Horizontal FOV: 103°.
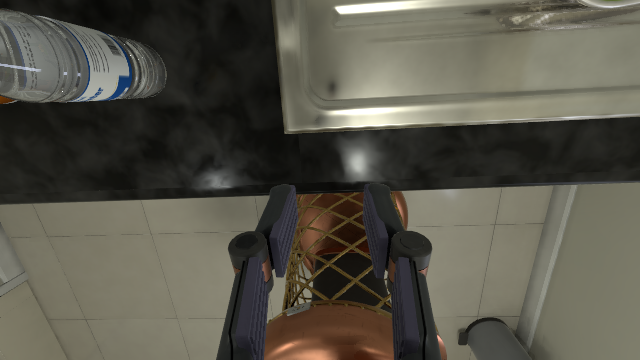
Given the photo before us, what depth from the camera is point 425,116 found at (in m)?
0.32

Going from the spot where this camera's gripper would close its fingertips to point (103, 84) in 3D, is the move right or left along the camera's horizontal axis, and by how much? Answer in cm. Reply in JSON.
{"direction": "left", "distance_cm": 20.0}

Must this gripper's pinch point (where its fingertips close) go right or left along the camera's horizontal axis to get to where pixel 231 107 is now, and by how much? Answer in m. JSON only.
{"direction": "left", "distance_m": 0.118}

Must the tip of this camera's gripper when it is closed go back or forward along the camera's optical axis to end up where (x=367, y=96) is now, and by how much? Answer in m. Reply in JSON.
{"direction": "forward", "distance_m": 0.182}

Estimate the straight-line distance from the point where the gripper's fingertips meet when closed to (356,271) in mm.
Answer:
937

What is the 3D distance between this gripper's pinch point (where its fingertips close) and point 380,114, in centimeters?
22.2

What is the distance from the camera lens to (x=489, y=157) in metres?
0.34

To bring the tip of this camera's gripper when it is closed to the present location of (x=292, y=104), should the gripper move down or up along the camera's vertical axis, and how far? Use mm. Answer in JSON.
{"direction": "up", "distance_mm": 114}

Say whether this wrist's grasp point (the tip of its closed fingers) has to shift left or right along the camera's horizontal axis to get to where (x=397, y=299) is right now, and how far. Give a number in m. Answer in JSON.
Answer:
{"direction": "right", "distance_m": 0.020}

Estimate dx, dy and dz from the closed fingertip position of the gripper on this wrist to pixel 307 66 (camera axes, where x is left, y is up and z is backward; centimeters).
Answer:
(2.0, 15.6, -17.4)

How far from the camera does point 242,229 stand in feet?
4.49

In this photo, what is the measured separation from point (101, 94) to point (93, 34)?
5.1 centimetres

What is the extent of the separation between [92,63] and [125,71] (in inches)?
1.42

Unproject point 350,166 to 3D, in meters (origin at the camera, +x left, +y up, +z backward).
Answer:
(-0.041, 0.018, -0.347)

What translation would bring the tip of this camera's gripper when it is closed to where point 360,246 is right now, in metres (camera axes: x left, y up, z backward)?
(-0.175, -0.275, -1.004)

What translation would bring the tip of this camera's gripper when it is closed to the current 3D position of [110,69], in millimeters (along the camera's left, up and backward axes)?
(195, 120, -98)

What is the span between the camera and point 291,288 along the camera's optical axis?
0.83 metres

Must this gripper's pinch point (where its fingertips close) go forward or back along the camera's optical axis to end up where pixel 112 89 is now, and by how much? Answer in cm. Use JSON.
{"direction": "forward", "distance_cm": 11.0}

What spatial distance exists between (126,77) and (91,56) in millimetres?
39

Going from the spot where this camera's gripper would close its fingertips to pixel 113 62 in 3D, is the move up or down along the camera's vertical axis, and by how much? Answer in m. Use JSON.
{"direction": "up", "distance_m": 0.128}
